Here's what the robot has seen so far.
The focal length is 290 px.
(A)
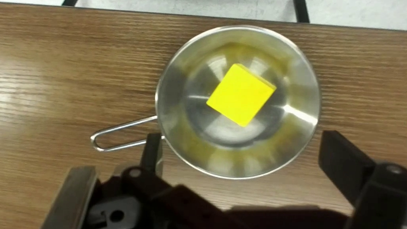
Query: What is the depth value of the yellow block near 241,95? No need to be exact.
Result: 241 millimetres
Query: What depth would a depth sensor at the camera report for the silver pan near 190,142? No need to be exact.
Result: 276 millimetres
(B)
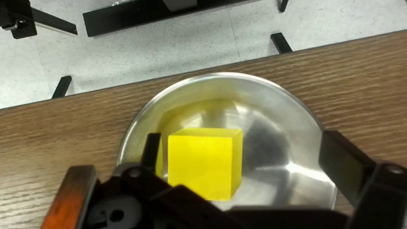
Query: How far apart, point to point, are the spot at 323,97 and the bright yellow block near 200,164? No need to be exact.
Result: 94 millimetres
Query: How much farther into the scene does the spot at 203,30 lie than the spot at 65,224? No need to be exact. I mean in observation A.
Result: 166 millimetres
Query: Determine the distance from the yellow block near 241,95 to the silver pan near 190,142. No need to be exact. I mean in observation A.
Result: 69 millimetres
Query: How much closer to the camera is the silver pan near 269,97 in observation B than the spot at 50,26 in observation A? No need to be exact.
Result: 70 millimetres
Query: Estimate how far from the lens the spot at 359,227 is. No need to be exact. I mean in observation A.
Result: 79 millimetres
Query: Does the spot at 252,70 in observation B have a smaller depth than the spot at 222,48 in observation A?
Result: yes
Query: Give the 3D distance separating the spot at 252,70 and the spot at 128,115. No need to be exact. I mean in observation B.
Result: 91 millimetres
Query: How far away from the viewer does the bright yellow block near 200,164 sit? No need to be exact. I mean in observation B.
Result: 177 millimetres
